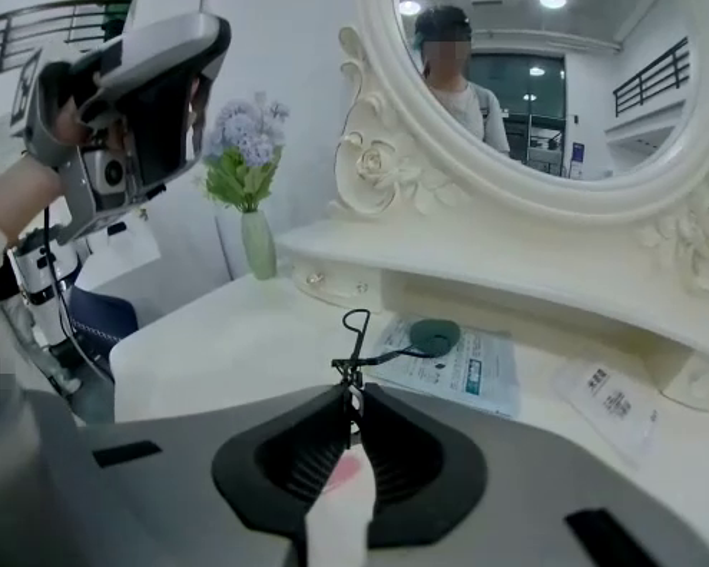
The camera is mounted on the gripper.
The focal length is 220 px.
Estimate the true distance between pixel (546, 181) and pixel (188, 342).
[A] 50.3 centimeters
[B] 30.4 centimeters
A
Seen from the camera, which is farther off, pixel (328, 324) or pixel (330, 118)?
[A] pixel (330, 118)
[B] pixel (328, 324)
A
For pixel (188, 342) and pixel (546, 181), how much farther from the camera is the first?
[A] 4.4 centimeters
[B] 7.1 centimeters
B
